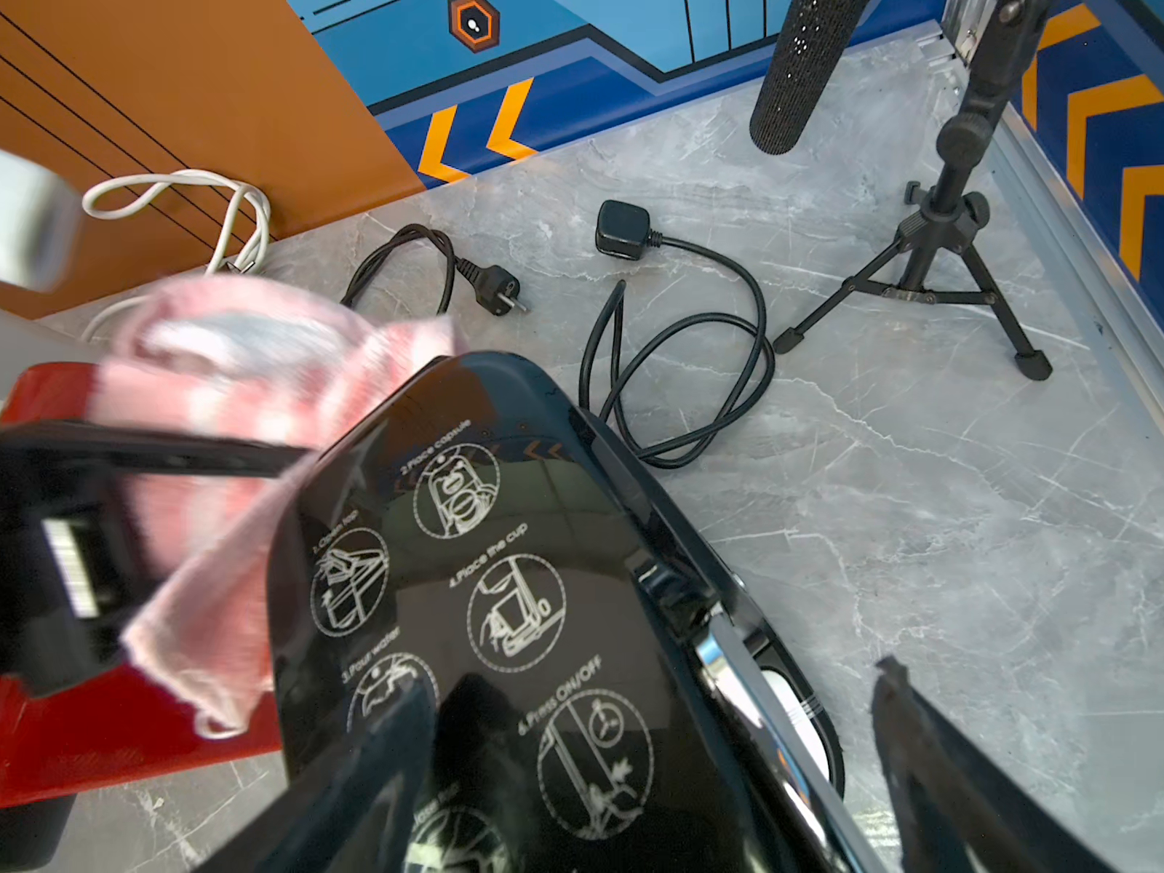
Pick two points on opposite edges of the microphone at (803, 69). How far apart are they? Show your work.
Real size ≈ 3.7 cm
Endpoints: (773, 54), (827, 81)
Size in pixels = √((827 - 773)² + (81 - 54)²) = 60 px
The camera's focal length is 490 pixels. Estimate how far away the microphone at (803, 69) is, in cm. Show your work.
Distance = focal length × real size / size in pixels = 490 × 3.7 / 60 = 30.2 cm
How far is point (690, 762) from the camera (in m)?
0.089
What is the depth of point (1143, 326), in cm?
36.1
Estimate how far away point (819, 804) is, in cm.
9.0
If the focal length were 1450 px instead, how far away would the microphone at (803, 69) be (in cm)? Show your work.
Distance = focal length × real size / size in pixels = 1450 × 3.7 / 60 = 89.4 cm
